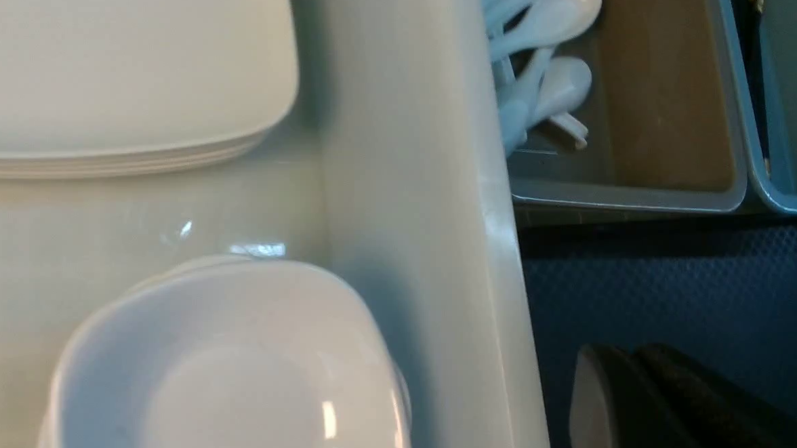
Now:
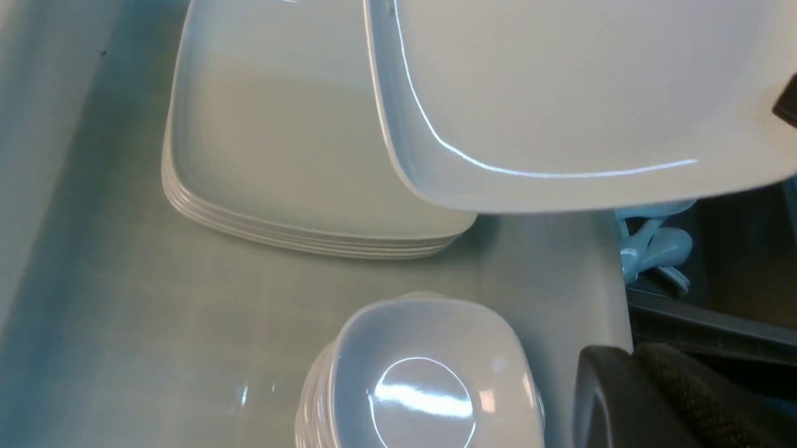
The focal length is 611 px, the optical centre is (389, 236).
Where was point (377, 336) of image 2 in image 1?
[133, 350]
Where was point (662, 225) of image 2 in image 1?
[554, 55]
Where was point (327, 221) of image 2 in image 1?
[45, 136]
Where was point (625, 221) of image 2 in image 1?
[510, 58]
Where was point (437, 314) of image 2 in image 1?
[234, 290]
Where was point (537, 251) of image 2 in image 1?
[391, 143]
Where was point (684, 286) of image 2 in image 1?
[581, 137]
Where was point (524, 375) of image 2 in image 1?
[378, 357]
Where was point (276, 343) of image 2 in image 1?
[15, 328]
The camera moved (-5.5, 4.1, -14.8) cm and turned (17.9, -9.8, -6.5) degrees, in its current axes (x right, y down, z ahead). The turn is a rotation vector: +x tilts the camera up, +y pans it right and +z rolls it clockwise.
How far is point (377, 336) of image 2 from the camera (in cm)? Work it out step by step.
Same point in image 1: (133, 350)
Lens distortion: small
Corrected for the turn = (133, 350) rotated by (-17.9, 9.8, 6.5) degrees = (207, 526)
Shift in y = 526 - 336 = 190 px
Pixels from centre = 526 - 236 = 290 px
Depth = (focal length * move down - pixels from centre * move ahead) / shift = (611 * 4.1 - 290 * (-14.8)) / 190 = (2505.1 - (-4292)) / 190 = 6797.1 / 190 = 35.8 cm
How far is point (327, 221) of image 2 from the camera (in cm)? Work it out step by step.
Same point in image 1: (45, 136)
Lens distortion: small
Corrected for the turn = (45, 136) rotated by (-17.9, 9.8, 6.5) degrees = (176, 299)
Shift in x = 176 - 327 = -151 px
Pixels from centre = 176 - 389 = -213 px
Depth = (focal length * move right - pixels from centre * move ahead) / shift = (611 * (-5.5) - (-213) * (-14.8)) / (-151) = (-3360.5 - 3152.4) / (-151) = -6512.9 / (-151) = 43.1 cm
